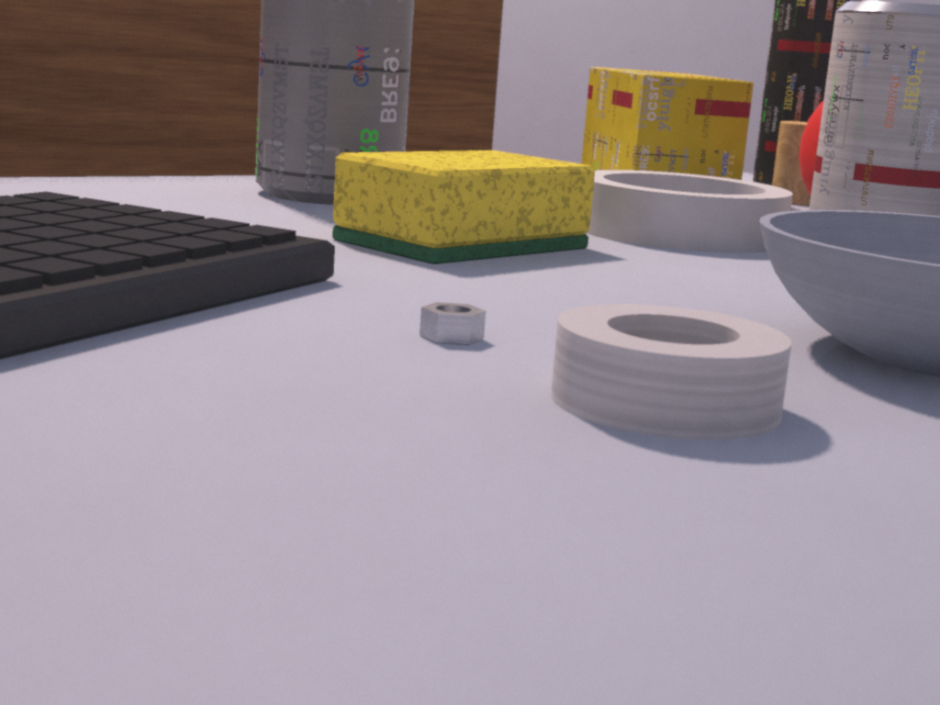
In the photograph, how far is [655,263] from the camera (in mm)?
523

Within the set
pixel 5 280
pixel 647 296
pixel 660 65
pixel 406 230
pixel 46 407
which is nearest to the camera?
pixel 46 407

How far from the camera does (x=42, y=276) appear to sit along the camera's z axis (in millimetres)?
335

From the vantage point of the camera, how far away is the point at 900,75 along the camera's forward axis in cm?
53.4

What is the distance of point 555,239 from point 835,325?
181 millimetres

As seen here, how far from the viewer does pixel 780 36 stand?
0.810m

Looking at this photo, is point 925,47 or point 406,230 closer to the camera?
point 406,230

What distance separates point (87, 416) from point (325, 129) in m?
0.355

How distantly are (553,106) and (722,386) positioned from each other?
10.626 ft

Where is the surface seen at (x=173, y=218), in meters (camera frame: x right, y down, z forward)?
(-0.100, -0.045, 0.436)

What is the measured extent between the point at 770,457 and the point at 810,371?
8.8 centimetres

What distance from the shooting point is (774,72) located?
0.817m

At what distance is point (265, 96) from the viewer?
621 mm

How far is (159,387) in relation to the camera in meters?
0.299

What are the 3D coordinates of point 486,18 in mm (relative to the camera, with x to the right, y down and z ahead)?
(15, -303, 1174)

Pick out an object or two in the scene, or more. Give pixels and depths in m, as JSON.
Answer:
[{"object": "nut", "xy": [453, 323], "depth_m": 0.361}, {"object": "sponge", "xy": [461, 204], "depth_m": 0.486}]

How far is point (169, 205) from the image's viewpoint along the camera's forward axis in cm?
58.4

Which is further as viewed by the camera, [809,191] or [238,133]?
[238,133]
